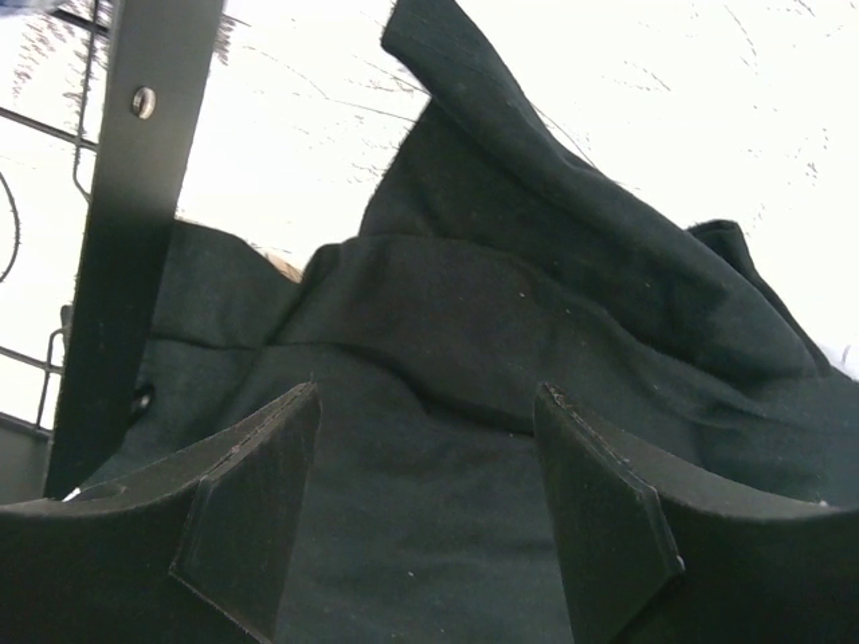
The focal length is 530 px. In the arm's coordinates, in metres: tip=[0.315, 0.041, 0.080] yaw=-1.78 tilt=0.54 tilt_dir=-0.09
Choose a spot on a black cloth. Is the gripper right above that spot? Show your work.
Black cloth: pixel (502, 271)
Where the gripper would land: (438, 328)
Error right in the image ≈ 0.024 m
Error up in the image ≈ 0.023 m
Image right, in the arm's axes = (cos(yaw), sin(yaw)) = (cos(-1.78), sin(-1.78)) = (-0.208, -0.978)
Image up, in the arm's axes = (-sin(yaw), cos(yaw)) = (0.978, -0.208)
Move = error right * image right + error up * image up = 0.024 * (-0.208, -0.978) + 0.023 * (0.978, -0.208) = (0.018, -0.028) m
New position = tip + move = (0.315, 0.041) + (0.018, -0.028) = (0.333, 0.013) m
Distance to move = sqrt(0.018^2 + (-0.028)^2) = 0.033 m
Lined up (within 0.02 m)? 0.033 >= 0.02, so no
